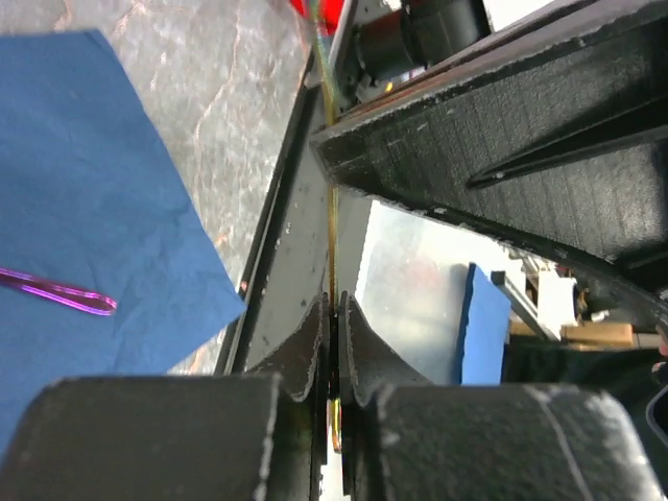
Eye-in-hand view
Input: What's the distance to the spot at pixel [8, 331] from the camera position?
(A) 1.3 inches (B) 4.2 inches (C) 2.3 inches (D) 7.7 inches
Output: D
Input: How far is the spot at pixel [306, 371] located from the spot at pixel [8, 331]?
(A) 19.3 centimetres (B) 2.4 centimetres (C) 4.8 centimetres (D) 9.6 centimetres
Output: A
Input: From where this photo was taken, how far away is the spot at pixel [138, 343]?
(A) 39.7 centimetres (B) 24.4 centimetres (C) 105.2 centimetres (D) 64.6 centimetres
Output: B
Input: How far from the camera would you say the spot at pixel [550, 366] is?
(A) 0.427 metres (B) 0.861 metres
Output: B
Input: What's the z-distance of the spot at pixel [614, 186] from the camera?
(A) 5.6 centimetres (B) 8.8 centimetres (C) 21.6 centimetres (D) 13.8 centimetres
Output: B
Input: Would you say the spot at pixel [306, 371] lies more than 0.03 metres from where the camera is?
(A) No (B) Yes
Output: B
